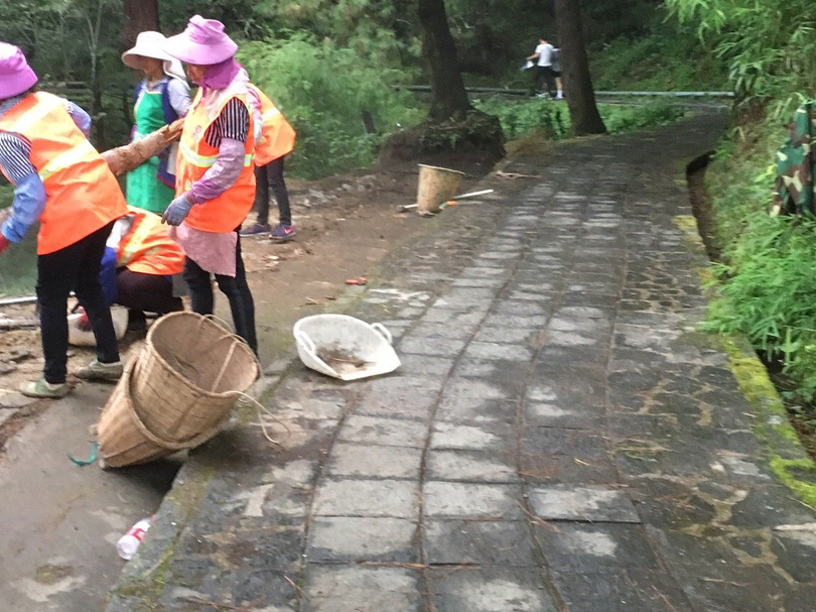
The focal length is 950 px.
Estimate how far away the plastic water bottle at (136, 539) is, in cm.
334.5
